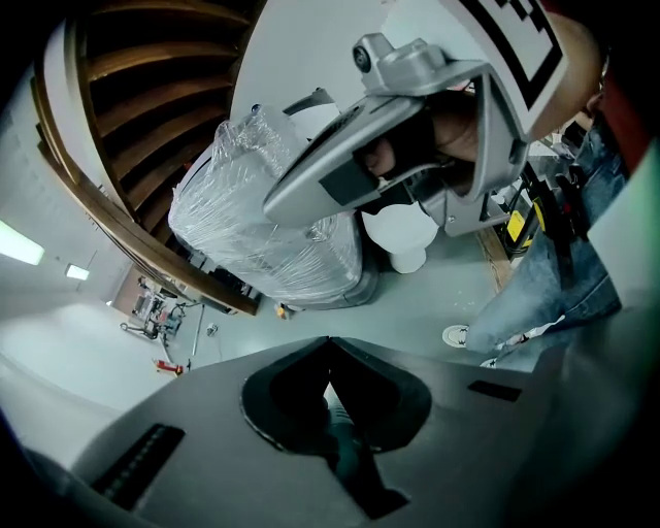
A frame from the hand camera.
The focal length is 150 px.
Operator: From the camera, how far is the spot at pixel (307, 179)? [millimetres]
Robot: It's about 71 millimetres away.
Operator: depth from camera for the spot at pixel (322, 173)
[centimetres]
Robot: About 6.7 centimetres.
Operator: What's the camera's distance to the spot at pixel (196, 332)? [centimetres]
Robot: Looks like 194.2 centimetres.
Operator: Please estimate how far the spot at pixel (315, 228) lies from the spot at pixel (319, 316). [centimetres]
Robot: ~77.8 centimetres
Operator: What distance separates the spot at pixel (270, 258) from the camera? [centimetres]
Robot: Roughly 64.9 centimetres from the viewpoint.
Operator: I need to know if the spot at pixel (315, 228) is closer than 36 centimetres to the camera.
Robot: No
